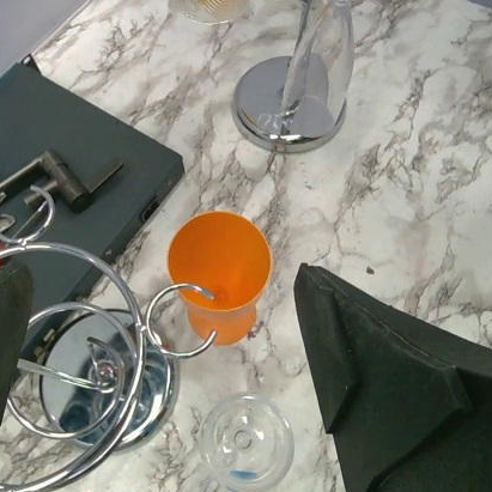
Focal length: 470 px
**Question:** Which way is the orange cup from the fingertips, left or right, and how far?
a: left 0.039 m
b: right 0.039 m
**Answer:** b

**Question:** How far should the end effector advance along its axis to be level with the orange cup?
a: 0.445 m
b: 0.173 m
c: 0.277 m
d: 0.713 m
**Answer:** b

